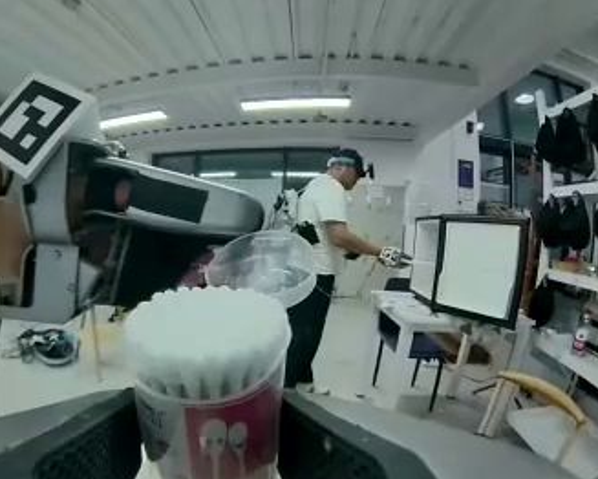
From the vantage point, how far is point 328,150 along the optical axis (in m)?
4.690

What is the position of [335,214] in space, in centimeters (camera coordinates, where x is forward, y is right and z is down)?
(145.9, 18.7, -12.5)

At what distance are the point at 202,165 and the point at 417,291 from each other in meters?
4.164

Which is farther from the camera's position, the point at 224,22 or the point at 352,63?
the point at 352,63

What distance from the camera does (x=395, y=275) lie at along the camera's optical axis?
413.3 cm

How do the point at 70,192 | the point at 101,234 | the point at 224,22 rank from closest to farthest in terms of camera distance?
1. the point at 70,192
2. the point at 101,234
3. the point at 224,22

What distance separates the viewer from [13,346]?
147.9 centimetres

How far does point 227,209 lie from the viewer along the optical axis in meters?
0.159

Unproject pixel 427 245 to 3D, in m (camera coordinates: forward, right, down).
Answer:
(1.622, 0.733, 0.030)

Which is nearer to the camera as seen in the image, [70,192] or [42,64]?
[70,192]

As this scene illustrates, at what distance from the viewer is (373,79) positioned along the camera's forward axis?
2.676 m

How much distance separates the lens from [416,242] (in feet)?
5.691

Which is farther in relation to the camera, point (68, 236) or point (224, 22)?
point (224, 22)

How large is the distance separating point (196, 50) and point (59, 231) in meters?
2.928

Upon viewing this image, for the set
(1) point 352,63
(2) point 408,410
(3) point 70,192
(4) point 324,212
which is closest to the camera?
(3) point 70,192

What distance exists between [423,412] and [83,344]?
276.6 centimetres

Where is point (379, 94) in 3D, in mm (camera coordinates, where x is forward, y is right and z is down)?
(3361, 1057, -1764)

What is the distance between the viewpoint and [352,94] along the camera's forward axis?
3383mm

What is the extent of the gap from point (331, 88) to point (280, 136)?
4.697 feet

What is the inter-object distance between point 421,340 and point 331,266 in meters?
0.876

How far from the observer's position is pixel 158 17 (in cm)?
172.4

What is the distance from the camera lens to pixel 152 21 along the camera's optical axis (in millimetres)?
1748

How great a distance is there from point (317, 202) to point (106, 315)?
8.751ft
